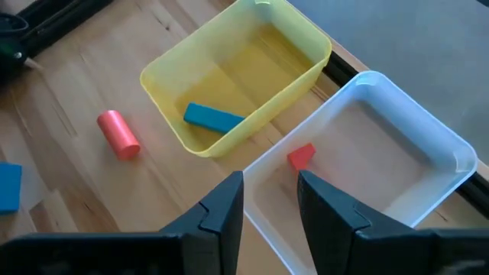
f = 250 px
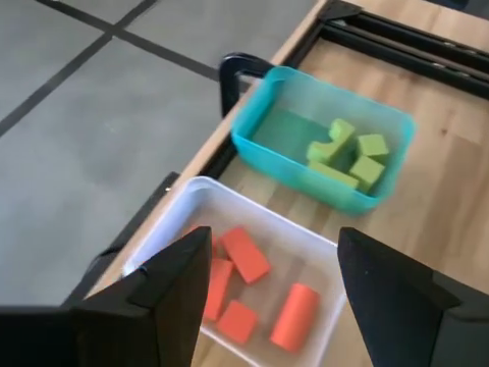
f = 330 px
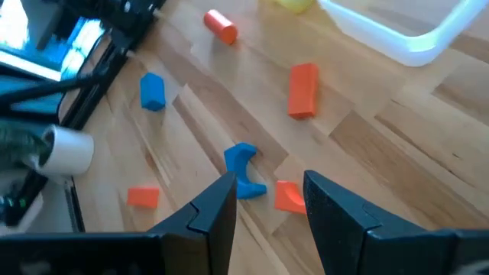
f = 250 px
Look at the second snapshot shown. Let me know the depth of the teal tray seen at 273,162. Approximately 0.374 m.
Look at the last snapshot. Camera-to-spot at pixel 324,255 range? 0.084 m or so.
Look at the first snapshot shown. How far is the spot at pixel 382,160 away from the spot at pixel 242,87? It comes to 0.193 m.
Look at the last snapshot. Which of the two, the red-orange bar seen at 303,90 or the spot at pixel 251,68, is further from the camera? The farther one is the spot at pixel 251,68.
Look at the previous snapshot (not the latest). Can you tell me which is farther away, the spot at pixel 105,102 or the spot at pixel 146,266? Farther: the spot at pixel 105,102
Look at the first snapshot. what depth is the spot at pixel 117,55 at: I'd estimate 0.377 m.
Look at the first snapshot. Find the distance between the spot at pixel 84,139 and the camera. Looks like 0.339 m.
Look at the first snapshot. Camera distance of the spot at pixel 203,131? Close to 0.319 m.
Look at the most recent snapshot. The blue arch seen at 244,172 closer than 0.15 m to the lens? No
